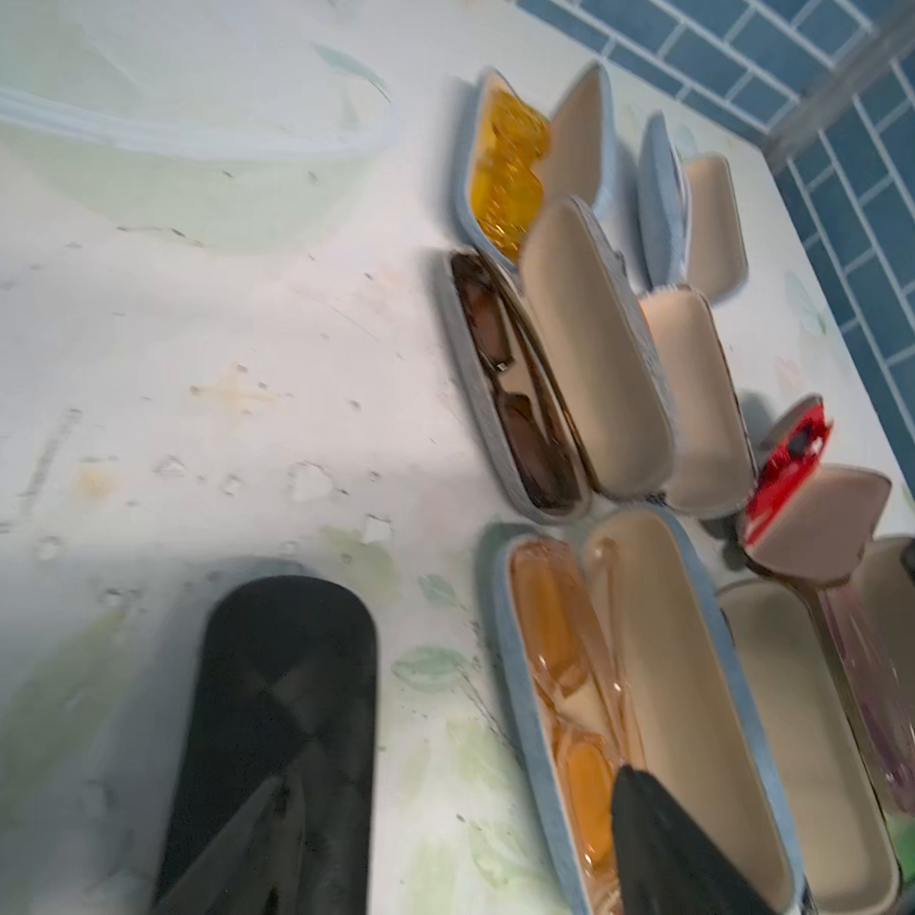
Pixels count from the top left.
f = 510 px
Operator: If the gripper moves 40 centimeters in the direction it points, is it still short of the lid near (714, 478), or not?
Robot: No.
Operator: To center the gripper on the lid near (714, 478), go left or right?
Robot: Right.
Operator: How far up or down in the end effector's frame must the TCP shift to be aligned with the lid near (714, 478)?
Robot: Down by 4.9 centimeters.
